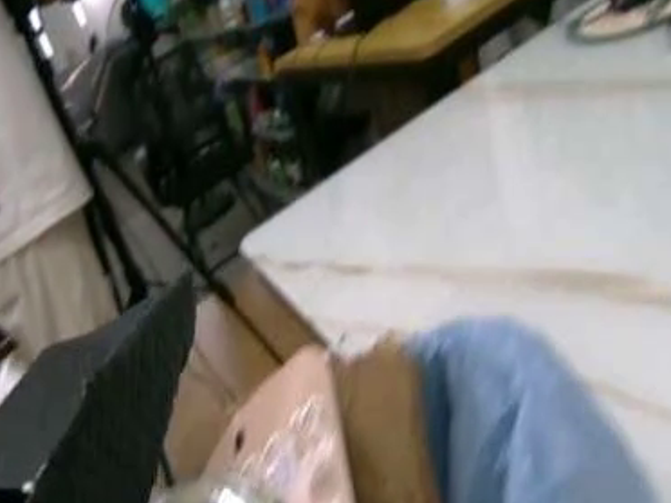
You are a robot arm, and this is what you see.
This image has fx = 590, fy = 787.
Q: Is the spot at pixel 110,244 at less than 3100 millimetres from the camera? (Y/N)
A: Y
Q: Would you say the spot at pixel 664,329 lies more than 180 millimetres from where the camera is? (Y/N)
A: Y
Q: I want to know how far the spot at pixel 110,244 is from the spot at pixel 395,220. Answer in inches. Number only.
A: 36.0
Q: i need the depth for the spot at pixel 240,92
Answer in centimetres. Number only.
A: 322.3
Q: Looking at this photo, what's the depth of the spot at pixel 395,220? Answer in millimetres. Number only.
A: 694
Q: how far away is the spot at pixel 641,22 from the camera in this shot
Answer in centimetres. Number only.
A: 82.2
